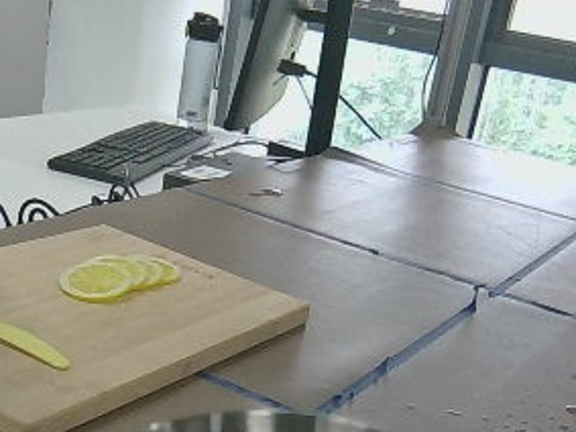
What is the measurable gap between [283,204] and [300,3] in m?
0.487

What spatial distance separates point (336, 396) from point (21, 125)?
125.3cm

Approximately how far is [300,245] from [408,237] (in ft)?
0.518

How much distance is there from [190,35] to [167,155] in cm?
34.9

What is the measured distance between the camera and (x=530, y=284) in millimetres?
1021

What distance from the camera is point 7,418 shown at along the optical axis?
0.536 metres

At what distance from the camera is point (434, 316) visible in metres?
0.878

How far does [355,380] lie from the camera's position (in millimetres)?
716

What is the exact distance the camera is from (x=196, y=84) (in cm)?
193.1

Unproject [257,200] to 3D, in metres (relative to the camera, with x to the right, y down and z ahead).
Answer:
(-0.038, -0.018, 1.160)

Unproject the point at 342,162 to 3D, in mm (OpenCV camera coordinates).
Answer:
(80, -79, 1442)

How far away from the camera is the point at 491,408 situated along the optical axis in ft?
2.334

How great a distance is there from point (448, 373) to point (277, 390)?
15.9 cm

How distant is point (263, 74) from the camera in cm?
142.5

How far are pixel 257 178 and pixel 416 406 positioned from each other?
24.15 inches

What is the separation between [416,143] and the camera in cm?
167.6

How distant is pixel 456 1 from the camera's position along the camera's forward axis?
172.9 cm

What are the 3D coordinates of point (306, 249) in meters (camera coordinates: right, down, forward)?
(0.019, 0.036, 1.006)
